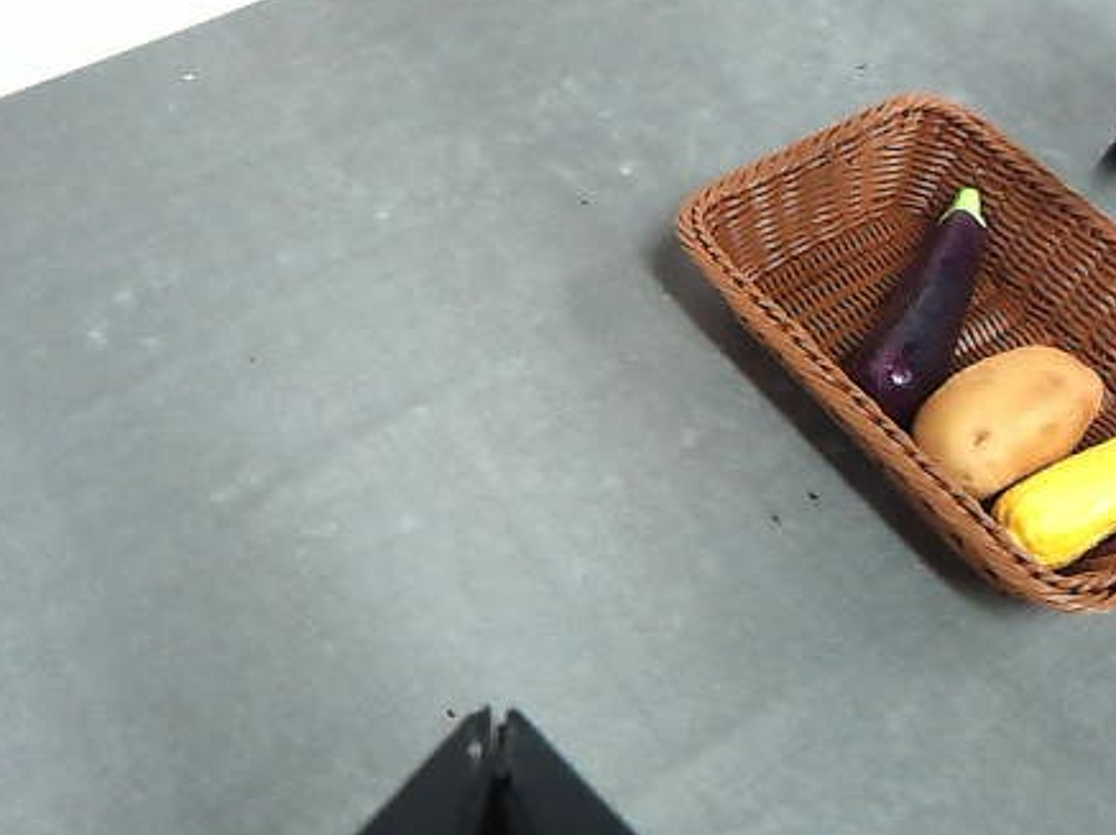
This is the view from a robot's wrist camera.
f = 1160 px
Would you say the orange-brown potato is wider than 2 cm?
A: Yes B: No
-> A
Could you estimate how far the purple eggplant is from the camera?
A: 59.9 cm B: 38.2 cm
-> A
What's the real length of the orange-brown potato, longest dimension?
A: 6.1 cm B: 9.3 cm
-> B
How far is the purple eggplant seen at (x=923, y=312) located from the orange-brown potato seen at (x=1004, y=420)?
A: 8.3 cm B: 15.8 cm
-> A
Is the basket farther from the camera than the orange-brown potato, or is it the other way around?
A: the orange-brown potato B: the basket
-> B
